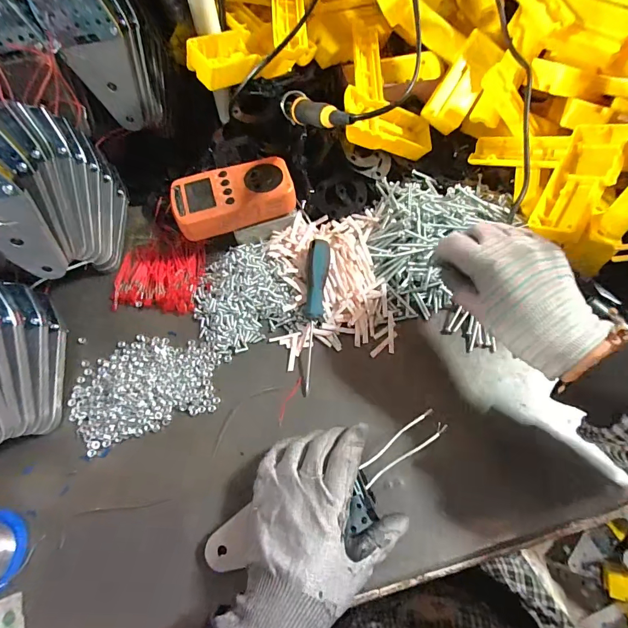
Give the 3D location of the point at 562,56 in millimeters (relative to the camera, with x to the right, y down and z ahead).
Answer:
(271, -280, 428)

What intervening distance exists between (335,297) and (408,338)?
86 mm

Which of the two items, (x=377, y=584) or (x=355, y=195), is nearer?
(x=377, y=584)

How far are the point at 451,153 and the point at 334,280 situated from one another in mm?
222

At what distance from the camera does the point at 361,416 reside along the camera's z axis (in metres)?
0.371

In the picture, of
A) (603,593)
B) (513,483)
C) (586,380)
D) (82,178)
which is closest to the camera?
(586,380)

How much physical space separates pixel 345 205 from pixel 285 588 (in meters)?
0.368

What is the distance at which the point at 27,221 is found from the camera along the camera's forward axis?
0.307 meters

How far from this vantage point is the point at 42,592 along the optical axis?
32.3 centimetres

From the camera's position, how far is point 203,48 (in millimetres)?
394

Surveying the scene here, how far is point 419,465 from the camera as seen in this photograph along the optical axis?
1.137 ft

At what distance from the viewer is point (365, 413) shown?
1.222 ft

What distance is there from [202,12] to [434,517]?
524mm

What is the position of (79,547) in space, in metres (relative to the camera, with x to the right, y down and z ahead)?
(-0.204, 0.203, 0.340)

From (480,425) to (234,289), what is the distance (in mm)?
277

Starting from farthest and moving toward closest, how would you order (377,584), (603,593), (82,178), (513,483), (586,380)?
(603,593), (82,178), (513,483), (377,584), (586,380)

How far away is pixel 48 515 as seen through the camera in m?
0.341

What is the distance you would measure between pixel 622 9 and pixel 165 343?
0.567m

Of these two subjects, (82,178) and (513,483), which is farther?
(82,178)

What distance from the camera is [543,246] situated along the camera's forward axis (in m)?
0.291

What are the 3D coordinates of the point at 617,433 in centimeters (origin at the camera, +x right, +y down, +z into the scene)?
(19.5, 7.7, 25.3)

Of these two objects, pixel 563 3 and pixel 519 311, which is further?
pixel 563 3

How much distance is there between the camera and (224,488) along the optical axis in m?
0.348
